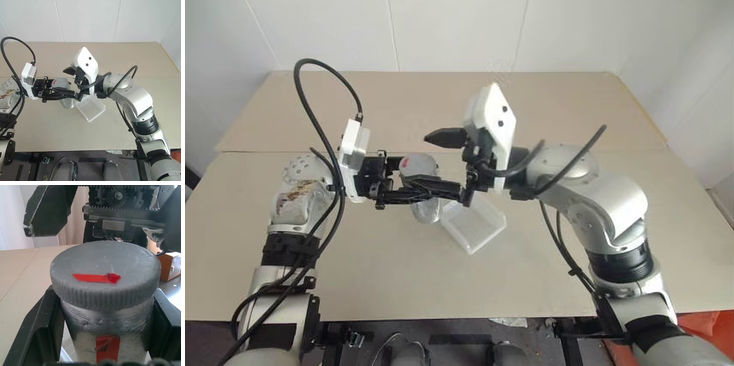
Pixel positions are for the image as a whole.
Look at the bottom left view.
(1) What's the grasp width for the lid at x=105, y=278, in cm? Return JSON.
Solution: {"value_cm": 4.4}
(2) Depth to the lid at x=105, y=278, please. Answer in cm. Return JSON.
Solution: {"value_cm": 5.8}
